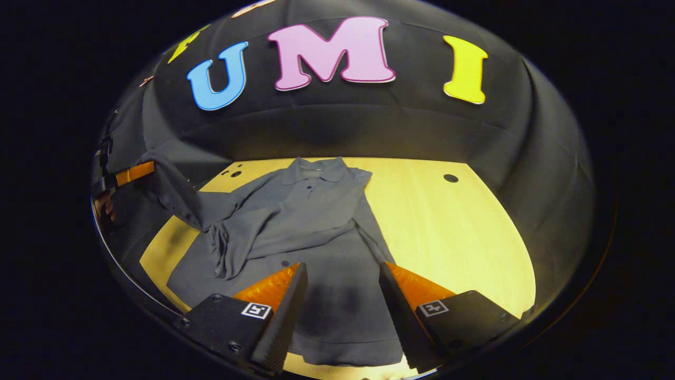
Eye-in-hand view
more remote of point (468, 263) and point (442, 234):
Point (442, 234).
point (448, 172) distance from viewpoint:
50 centimetres.
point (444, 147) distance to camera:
52 centimetres.
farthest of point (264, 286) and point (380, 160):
Point (380, 160).
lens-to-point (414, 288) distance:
9 centimetres.
